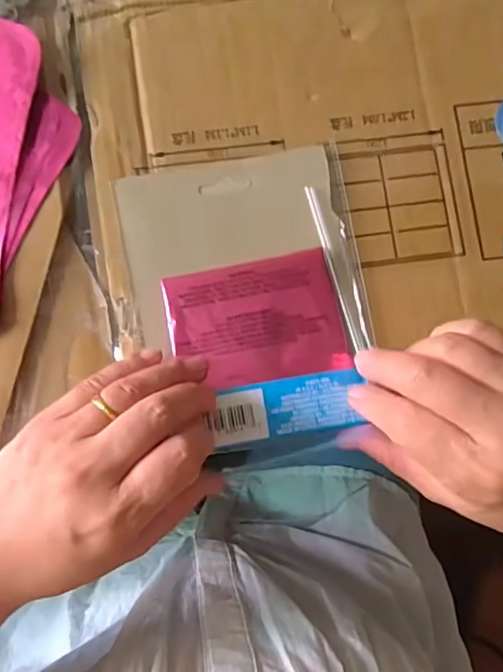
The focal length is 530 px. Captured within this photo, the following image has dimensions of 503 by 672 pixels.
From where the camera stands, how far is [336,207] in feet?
0.987

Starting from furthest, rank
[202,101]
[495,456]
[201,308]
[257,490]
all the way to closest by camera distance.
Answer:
1. [257,490]
2. [202,101]
3. [201,308]
4. [495,456]

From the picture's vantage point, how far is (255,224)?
0.294 metres

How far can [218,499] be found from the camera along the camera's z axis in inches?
18.50

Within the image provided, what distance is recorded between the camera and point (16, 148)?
11.31 inches

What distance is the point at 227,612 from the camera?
309 millimetres

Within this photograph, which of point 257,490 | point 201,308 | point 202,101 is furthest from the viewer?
point 257,490

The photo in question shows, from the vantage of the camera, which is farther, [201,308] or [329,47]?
[329,47]

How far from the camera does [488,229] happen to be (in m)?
0.312

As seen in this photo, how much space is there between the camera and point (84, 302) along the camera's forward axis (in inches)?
11.02

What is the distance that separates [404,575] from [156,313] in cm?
29.5

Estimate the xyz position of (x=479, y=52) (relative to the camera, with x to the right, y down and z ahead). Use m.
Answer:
(0.130, -0.160, 0.337)

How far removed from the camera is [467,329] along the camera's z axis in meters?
0.246

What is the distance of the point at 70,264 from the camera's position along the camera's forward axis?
283 mm

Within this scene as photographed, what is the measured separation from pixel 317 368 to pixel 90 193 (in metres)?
0.154

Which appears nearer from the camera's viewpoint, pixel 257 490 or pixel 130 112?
pixel 130 112

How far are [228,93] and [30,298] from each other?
15.7cm

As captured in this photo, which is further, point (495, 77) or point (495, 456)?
point (495, 77)

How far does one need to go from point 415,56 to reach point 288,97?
0.078m

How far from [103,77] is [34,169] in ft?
0.218

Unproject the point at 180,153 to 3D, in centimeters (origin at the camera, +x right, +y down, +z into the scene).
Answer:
(-4.0, -9.7, 30.2)

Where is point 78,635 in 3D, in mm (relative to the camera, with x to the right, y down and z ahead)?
(-118, 203, 331)

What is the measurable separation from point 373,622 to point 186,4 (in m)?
0.387
